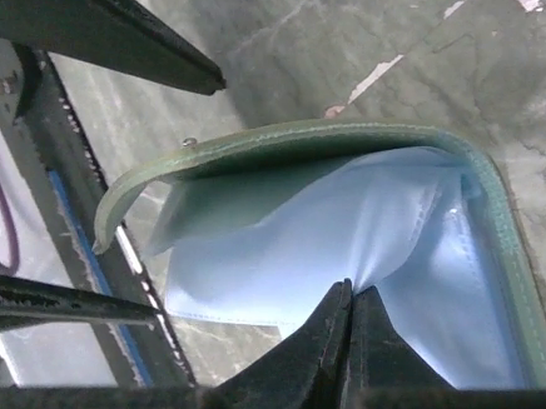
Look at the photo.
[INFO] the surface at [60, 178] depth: 38.2 cm
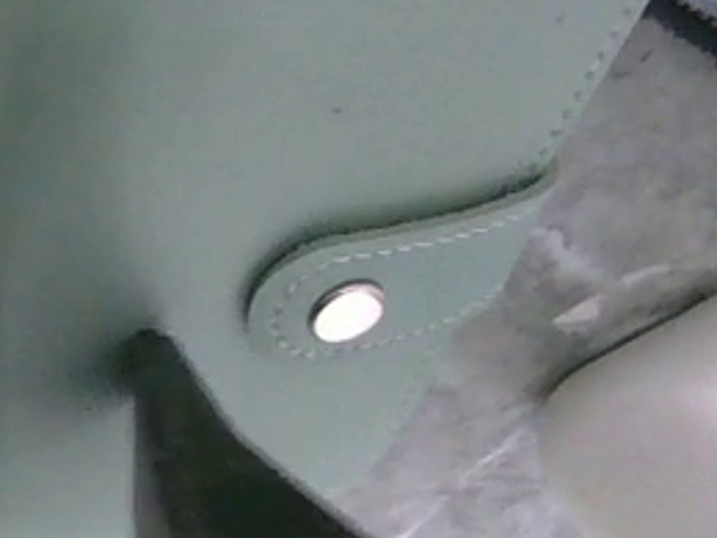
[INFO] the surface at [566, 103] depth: 14.3 cm
